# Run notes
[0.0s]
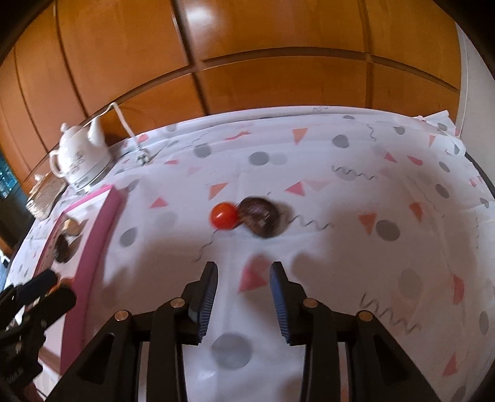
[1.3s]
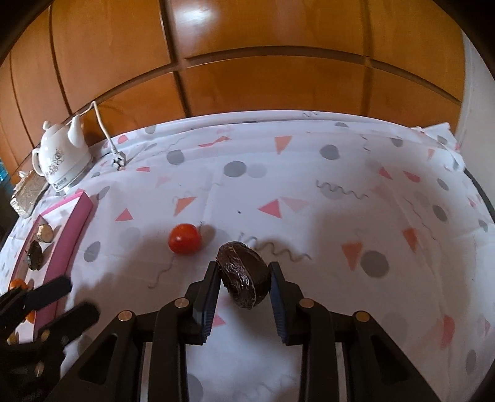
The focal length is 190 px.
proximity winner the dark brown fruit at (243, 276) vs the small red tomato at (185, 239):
The dark brown fruit.
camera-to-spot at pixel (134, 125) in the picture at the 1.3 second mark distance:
37 cm.
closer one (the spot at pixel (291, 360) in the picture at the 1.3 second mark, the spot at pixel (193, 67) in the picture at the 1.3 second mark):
The spot at pixel (291, 360) in the picture at the 1.3 second mark.
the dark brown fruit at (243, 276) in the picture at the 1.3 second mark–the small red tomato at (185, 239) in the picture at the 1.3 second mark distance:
8 cm.
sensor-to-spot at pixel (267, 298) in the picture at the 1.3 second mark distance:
14 cm.
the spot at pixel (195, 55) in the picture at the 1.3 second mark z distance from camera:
26 cm.
